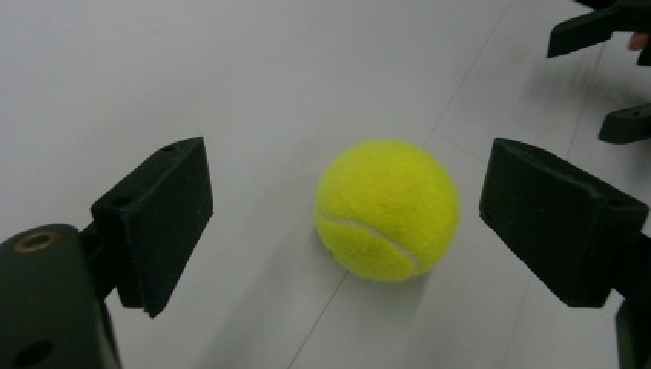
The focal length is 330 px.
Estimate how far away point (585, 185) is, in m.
0.068
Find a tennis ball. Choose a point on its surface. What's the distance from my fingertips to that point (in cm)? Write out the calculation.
Where the fingertips would meet: at (340, 170), depth: about 10.8 cm
Tennis ball: at (387, 197), depth: about 13.1 cm
Forward = object depth - fingertip depth = 13.1 - 10.8 = 2.3 cm
Right of the fingertips: about 2.0 cm
Down from the fingertips: about 1.0 cm
Straight-line distance = sqrt(forward^2 + right^2 + down^2) = sqrt(2.3^2 + 2.0^2 + 1.0^2) = 3.2 cm
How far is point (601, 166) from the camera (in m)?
0.244
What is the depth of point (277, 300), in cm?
16.5
